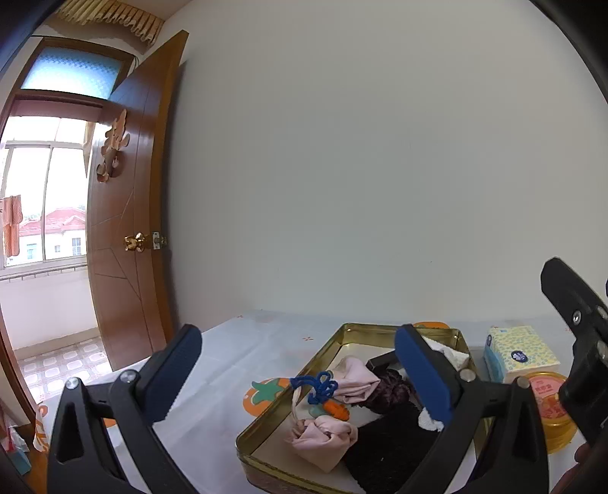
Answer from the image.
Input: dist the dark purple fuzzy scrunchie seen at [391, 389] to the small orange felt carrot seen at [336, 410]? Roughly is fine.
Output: 7cm
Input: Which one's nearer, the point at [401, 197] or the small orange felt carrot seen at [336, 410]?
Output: the small orange felt carrot seen at [336, 410]
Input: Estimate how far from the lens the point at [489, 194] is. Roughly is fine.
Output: 35cm
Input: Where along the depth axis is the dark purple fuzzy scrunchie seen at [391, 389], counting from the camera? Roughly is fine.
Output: 21cm
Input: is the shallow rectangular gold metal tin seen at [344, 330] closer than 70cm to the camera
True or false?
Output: true
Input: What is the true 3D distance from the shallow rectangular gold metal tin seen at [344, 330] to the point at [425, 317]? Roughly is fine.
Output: 23cm
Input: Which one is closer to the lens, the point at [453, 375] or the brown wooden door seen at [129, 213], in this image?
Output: the point at [453, 375]
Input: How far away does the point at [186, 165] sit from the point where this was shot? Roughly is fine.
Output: 71cm
